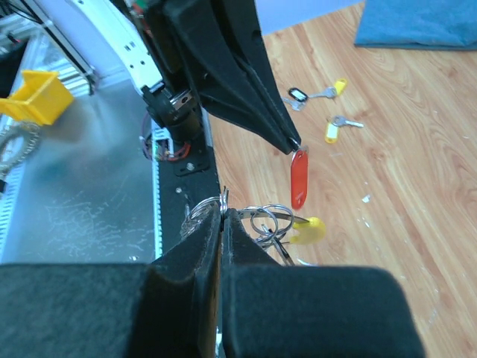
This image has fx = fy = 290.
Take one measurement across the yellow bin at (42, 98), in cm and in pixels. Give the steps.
Physical size ~ 13.6 cm
Opposite edges: (35, 122), (38, 71)
Apparent size = sqrt((38 - 35)**2 + (122 - 71)**2) = 51 px
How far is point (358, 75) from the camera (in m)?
0.577
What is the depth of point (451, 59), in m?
0.541
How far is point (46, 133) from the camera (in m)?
0.738
